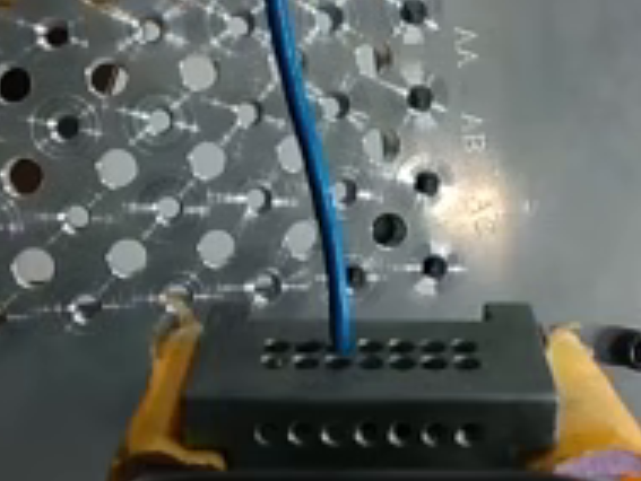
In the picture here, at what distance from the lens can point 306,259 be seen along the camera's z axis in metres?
0.24

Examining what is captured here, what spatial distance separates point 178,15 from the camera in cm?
22.7

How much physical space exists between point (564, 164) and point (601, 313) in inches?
1.50

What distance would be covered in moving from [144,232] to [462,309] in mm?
77

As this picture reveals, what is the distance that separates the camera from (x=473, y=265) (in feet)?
0.80

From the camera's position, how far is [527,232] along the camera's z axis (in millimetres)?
245

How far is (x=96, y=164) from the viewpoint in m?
0.23

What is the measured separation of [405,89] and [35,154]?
0.08 m

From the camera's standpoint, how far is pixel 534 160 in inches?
9.58

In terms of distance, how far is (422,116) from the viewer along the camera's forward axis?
0.24m

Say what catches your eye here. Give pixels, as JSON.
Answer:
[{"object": "blue cable", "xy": [300, 113]}, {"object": "dark connector", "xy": [367, 381]}]

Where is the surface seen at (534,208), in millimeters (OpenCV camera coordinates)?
(52, -8, 244)

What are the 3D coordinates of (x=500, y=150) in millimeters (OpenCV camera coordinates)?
(43, -21, 242)

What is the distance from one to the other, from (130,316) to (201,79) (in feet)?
0.18

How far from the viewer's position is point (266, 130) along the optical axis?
232 mm
